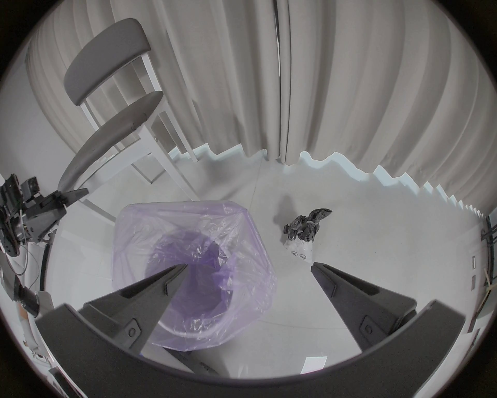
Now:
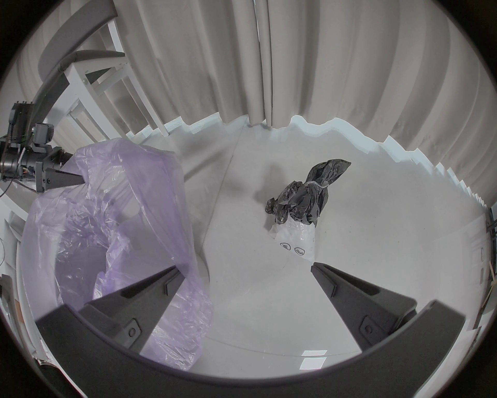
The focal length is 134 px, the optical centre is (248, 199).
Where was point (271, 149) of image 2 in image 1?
[284, 182]
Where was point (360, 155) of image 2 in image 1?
[353, 182]
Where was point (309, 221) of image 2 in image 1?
[308, 240]
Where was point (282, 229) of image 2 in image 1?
[292, 243]
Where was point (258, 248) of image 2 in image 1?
[277, 254]
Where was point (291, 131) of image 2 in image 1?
[299, 165]
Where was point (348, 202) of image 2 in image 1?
[338, 224]
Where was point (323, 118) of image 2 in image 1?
[324, 155]
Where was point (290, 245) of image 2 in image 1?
[297, 253]
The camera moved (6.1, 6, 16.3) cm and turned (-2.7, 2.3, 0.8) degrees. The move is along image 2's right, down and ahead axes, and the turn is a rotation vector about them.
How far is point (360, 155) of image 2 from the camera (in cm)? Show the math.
In image 1: (353, 182)
Lens distortion: too large to triangulate
Depth ≈ 38.4 cm
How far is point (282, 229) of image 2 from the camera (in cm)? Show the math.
In image 1: (292, 243)
Lens distortion: small
Corrected for the turn = (292, 243) rotated by (2.7, -2.3, -0.8) degrees = (286, 235)
Parallax in y = 235 - 229 = 6 px, too small to triangulate
Depth ≈ 25.0 cm
